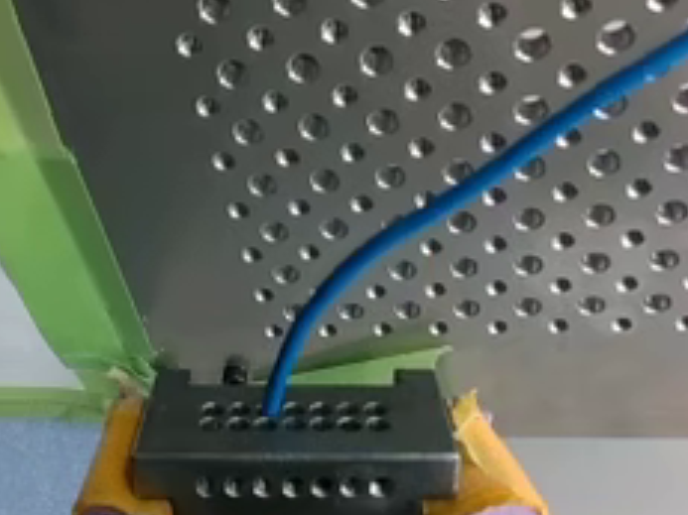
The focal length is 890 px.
How far away from the viewer does the surface at <266, 314> sit? Measure in metres. Answer: Roughly 0.329 meters
Estimate the real-world distance between the surface at <543, 352> and the surface at <221, 266>. Measure in metres. Answer: Roughly 0.121 meters
Nearer to camera: the surface at <221, 266>, or the surface at <278, 19>? Answer: The surface at <278, 19>
So how far away from us is the surface at <516, 296> in this picture? Measure in metres. Answer: Roughly 0.310 meters
Camera-to-surface at <352, 358> range? Measure in metres. Answer: Roughly 0.343 meters
